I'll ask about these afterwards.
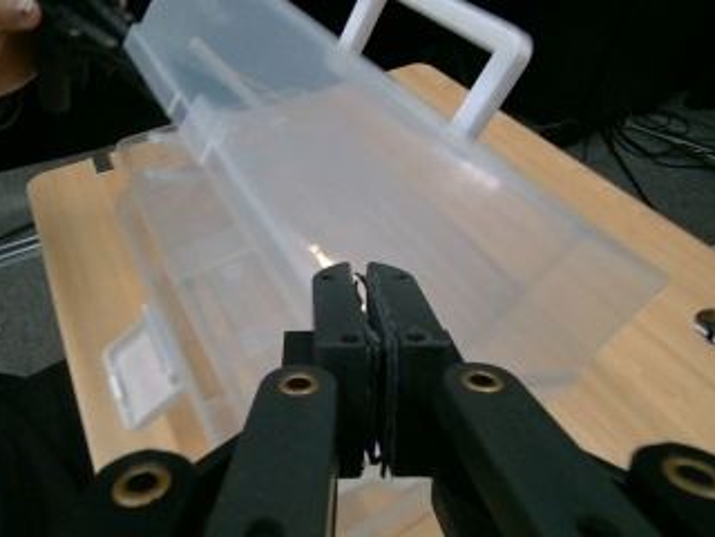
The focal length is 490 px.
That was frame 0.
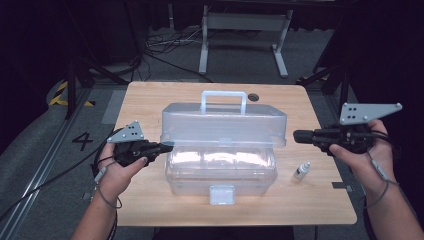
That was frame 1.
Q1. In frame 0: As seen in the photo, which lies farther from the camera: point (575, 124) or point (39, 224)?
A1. point (575, 124)

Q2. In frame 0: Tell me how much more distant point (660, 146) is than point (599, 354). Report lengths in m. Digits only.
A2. 1.37

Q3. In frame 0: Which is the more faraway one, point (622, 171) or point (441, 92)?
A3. point (622, 171)

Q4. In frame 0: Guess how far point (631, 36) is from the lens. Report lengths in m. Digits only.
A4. 1.51

